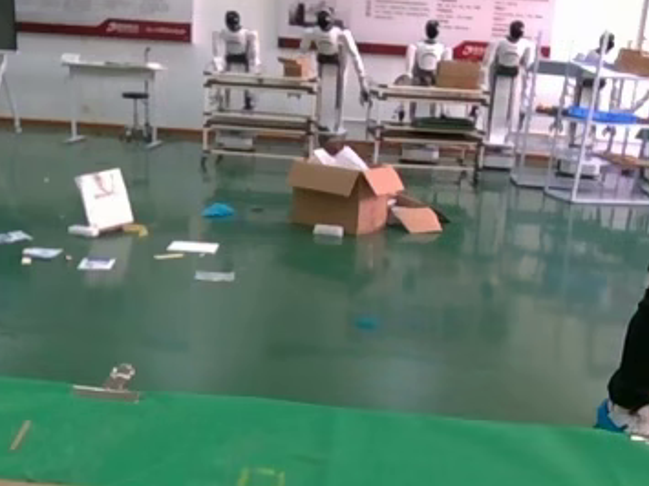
Between the point at <95, 260> and the point at <534, 258>, the one lying at greater depth is the point at <534, 258>.
The distance separating the point at <459, 410> and the point at <95, 260> is roughly 7 ft.
Seen from the camera, of the point at <580, 448> and the point at <459, 410> the further one is the point at <459, 410>.
The point at <414, 267> and the point at <169, 276> are 4 ft apart.
